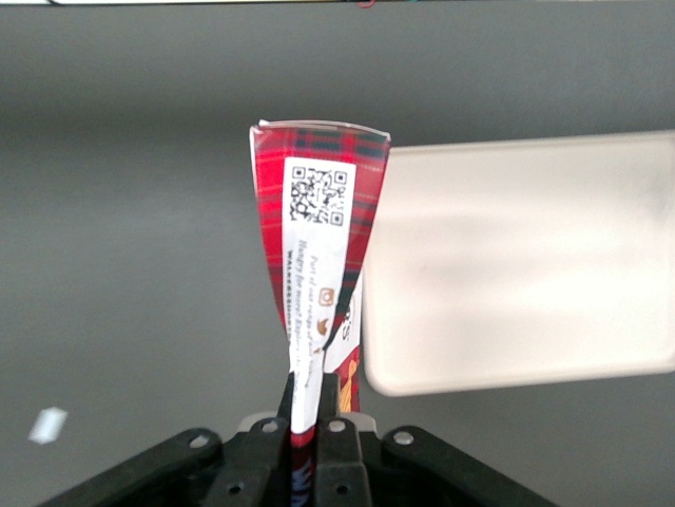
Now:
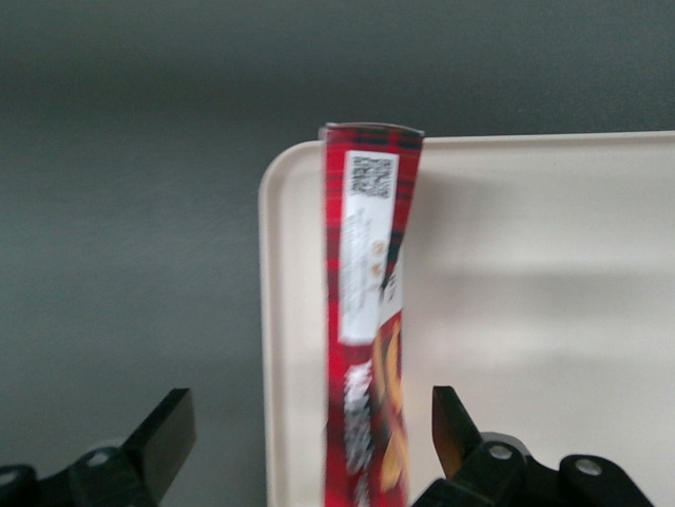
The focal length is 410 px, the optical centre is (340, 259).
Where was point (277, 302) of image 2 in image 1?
hidden
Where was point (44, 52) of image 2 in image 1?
[205, 93]
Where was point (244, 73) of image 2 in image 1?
[338, 105]
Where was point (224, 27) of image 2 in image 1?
[324, 76]
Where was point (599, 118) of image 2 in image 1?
[544, 129]
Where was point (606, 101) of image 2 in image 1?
[547, 120]
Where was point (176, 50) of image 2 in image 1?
[294, 90]
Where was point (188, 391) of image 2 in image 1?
on the gripper
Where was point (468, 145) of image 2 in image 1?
[474, 146]
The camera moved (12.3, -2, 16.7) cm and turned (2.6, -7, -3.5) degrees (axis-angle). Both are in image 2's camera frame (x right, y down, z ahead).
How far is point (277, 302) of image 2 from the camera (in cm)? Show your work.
Same point in image 1: hidden, so can't triangulate
Estimated depth ≈ 26.8 cm
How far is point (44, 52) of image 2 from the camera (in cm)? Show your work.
Same point in image 1: (205, 93)
Lens distortion: small
Corrected for the turn = (205, 93) rotated by (-2.6, 7, 3.5) degrees = (270, 113)
Shift in x = 270 - 44 = 226 px
Pixels from centre = 270 - 340 = -70 px
Depth = (focal length * move right - pixels from centre * move ahead) / shift = (410 * 12.3 - (-70) * 16.7) / 226 = (5043 - (-1169)) / 226 = 6212 / 226 = 27.5 cm
